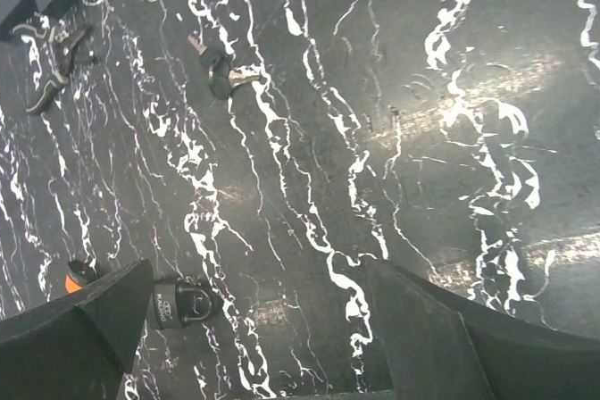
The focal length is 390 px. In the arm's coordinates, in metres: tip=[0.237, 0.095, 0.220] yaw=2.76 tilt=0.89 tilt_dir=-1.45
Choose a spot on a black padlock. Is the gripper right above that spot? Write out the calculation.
Black padlock: pixel (169, 316)
Spot straight below the gripper: (381, 212)
Gap right in the image ≈ -0.223 m
Gap up in the image ≈ -0.125 m
Image right, in the arm's axes = (cos(yaw), sin(yaw)) = (cos(2.76), sin(2.76)) = (-0.928, 0.372)
Image up, in the arm's axes = (-sin(yaw), cos(yaw)) = (-0.372, -0.928)
Move = gap right · image right + gap up · image up = -0.223 · (-0.928, 0.372) + (-0.125) · (-0.372, -0.928) = (0.253, 0.033) m
New position = tip + move = (0.237, 0.095) + (0.253, 0.033) = (0.490, 0.128) m
Length of the move = √(0.253² + 0.033²) = 0.255 m
Lined up (within 0.02 m)? 0.255 ≥ 0.02, so no
